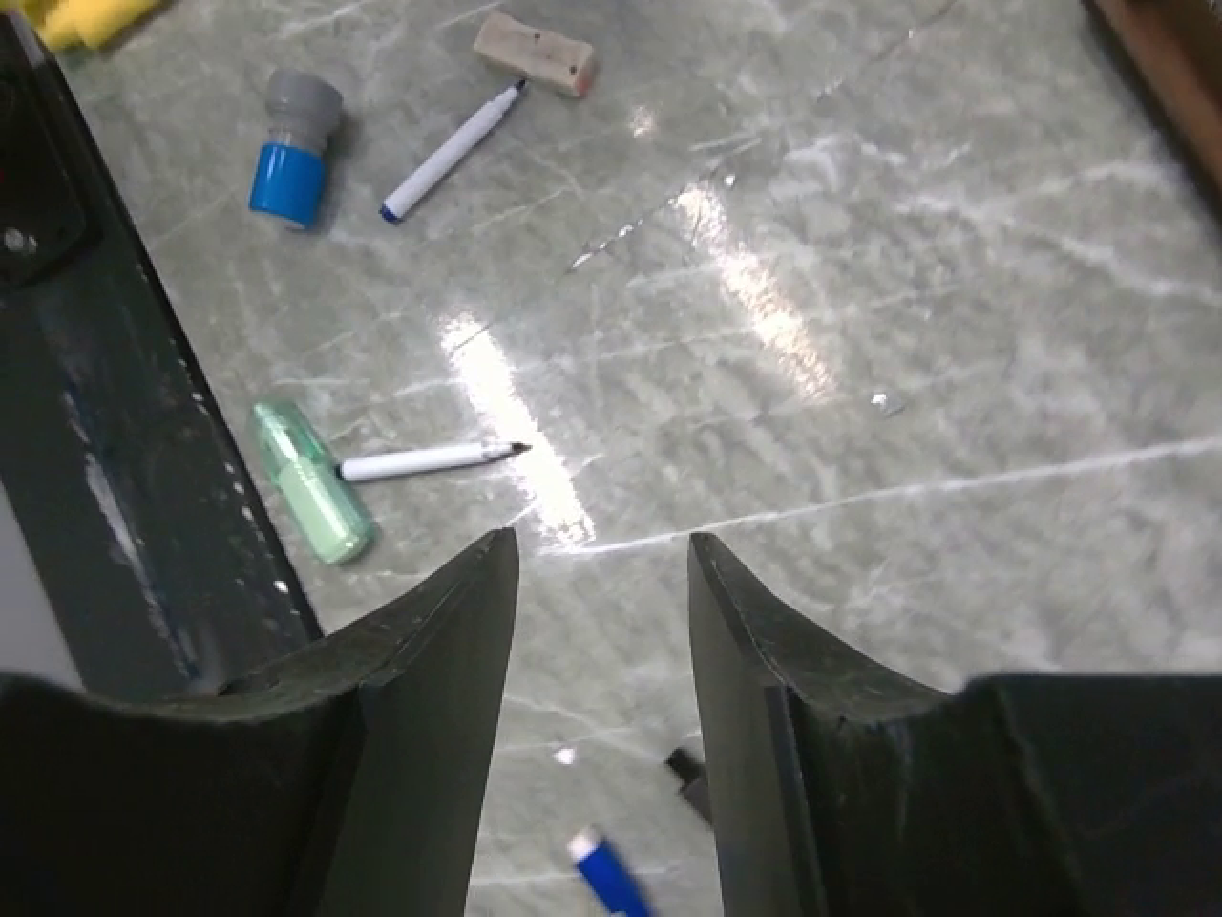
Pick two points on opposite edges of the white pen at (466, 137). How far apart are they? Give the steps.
Real span ≈ 8.9 cm
Endpoints: (384, 218), (525, 80)
Apparent span = √((525 − 384)² + (218 − 80)²) = 197 px
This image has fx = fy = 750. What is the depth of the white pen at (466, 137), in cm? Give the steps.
Depth = focal length × real span / apparent span = 750 × 8.9 / 197 = 33.9 cm
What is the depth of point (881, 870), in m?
0.047
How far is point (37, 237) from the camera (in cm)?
38.6
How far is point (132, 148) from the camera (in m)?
0.392
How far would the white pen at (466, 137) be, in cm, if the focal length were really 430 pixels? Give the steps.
Depth = focal length × real span / apparent span = 430 × 8.9 / 197 = 19.4 cm
